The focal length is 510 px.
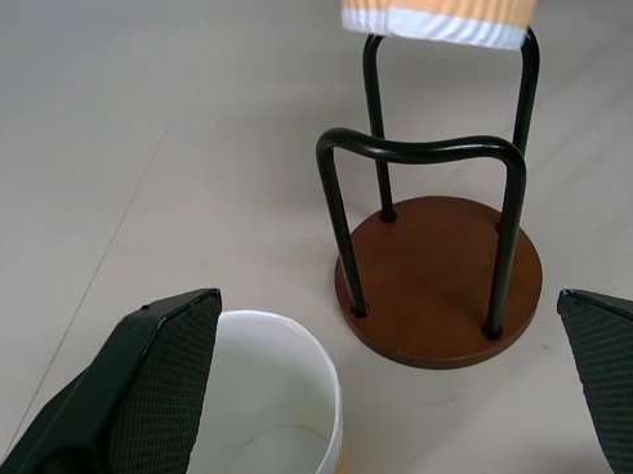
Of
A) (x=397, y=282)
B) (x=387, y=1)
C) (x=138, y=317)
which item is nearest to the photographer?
(x=138, y=317)

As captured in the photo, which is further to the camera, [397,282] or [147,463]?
[397,282]

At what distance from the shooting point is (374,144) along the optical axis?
6.05 inches

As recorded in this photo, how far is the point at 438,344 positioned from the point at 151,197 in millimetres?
223

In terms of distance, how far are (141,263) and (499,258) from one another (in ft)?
0.72

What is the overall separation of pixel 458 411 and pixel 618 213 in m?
0.14

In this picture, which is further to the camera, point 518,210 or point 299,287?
point 299,287

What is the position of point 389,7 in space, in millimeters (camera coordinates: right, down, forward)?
(19, -60, 136)

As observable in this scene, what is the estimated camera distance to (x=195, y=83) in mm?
443

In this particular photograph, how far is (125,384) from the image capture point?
0.211ft

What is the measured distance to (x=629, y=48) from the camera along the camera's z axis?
0.36m

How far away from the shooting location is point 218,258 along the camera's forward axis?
0.30 meters

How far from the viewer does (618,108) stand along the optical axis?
12.67 inches

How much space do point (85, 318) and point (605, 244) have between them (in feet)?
0.96

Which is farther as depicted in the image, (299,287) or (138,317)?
(299,287)

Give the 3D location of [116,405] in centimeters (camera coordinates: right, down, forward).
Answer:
(-2.5, 2.1, 6.2)

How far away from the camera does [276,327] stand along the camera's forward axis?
0.516ft

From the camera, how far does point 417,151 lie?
151 millimetres

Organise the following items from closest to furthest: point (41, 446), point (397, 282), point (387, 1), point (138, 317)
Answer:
point (41, 446)
point (138, 317)
point (387, 1)
point (397, 282)

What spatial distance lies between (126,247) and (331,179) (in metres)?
0.20

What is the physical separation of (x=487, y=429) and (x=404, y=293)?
0.07m

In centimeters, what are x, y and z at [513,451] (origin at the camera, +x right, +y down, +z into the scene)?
(8.3, 9.1, 20.6)

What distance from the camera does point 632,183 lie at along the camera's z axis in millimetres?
280
